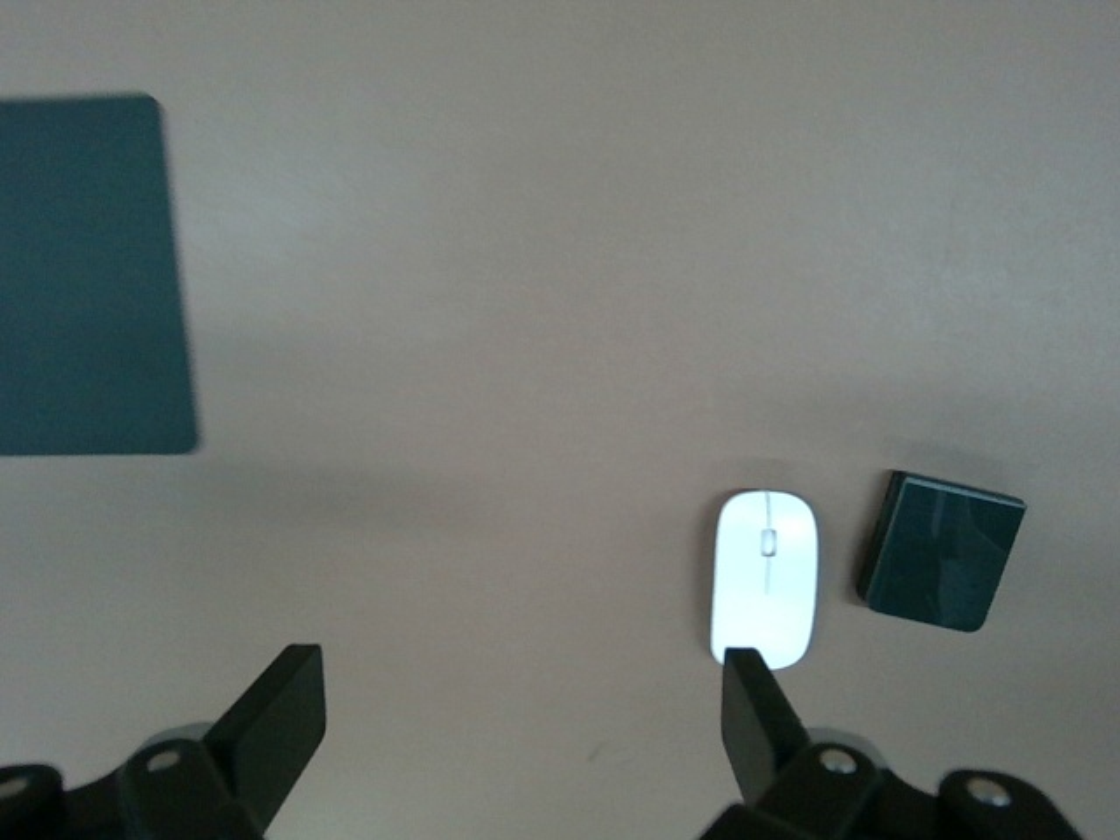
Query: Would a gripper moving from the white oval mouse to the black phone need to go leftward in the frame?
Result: no
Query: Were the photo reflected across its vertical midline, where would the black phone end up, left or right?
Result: left
